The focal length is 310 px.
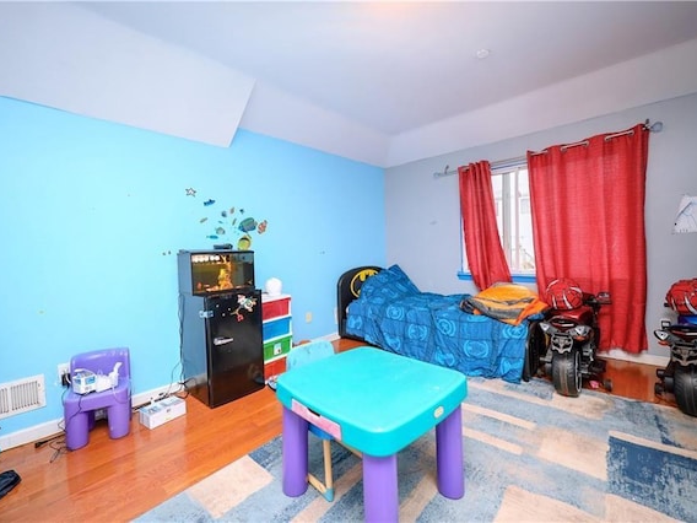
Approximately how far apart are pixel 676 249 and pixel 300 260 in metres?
3.51

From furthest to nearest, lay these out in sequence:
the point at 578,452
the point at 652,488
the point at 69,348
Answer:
1. the point at 69,348
2. the point at 578,452
3. the point at 652,488

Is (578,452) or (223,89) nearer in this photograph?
(578,452)

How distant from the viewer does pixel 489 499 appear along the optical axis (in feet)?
4.76

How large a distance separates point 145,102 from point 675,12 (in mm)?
3646

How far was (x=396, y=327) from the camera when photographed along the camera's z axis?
3.37 metres

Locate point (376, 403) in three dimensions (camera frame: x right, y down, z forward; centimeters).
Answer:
(10, 54, 118)

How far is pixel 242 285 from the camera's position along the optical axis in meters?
2.78

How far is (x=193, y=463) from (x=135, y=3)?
8.61ft

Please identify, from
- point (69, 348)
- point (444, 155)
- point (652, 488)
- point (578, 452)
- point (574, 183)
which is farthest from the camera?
point (444, 155)

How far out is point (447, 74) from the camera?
8.66ft

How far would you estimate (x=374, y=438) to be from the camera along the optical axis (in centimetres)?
101

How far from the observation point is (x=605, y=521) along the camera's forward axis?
1322 mm

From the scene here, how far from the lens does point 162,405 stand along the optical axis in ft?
7.20

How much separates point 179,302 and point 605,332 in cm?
397

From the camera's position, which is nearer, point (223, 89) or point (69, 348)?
point (69, 348)

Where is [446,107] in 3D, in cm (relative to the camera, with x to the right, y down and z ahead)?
(102, -162, 329)

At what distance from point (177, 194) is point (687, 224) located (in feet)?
14.3

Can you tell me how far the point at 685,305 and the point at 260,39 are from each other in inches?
136

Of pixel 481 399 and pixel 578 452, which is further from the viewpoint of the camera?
pixel 481 399

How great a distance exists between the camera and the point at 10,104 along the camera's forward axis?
186 centimetres

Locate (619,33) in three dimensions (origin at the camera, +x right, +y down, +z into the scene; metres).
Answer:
(1.89, -1.60, 2.23)

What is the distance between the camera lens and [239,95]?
102 inches
